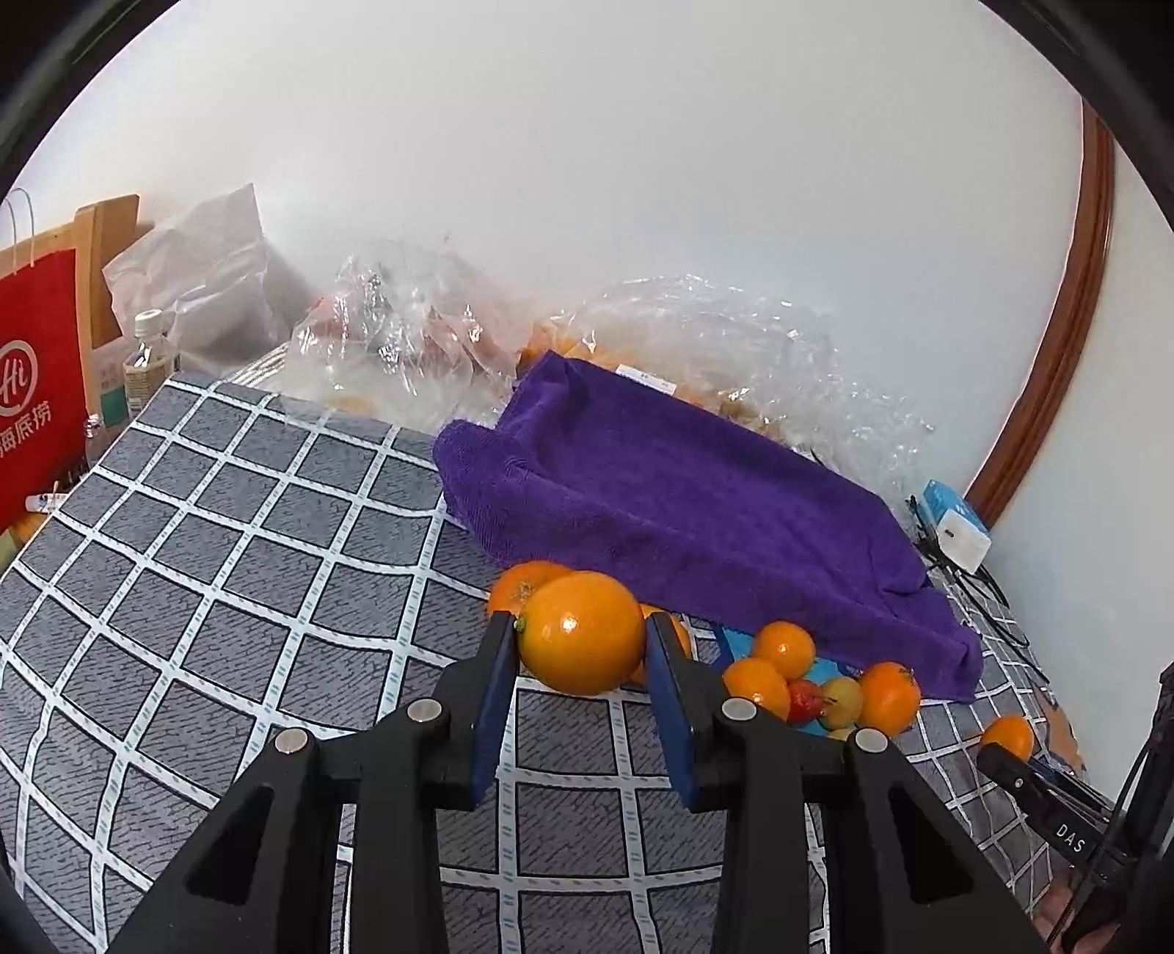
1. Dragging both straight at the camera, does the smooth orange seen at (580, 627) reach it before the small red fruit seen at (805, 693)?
yes
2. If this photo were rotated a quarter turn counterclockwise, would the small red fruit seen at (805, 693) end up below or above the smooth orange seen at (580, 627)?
above
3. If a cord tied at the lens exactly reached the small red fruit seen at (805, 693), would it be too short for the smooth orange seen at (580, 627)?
no
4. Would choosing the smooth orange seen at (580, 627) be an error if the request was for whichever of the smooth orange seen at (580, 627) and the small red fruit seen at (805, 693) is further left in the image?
no
